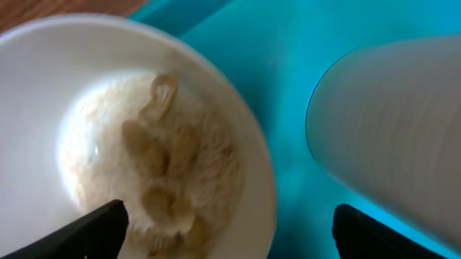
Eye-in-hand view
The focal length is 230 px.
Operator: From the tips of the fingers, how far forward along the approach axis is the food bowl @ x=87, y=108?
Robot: 1.6 inches.
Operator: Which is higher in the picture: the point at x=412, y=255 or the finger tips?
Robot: The finger tips.
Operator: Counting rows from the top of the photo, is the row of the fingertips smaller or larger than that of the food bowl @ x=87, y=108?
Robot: Larger.
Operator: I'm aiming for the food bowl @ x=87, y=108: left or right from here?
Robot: Left.
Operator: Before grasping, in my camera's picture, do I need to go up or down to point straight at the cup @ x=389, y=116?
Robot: Up.
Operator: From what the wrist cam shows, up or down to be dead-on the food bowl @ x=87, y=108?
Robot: Up.
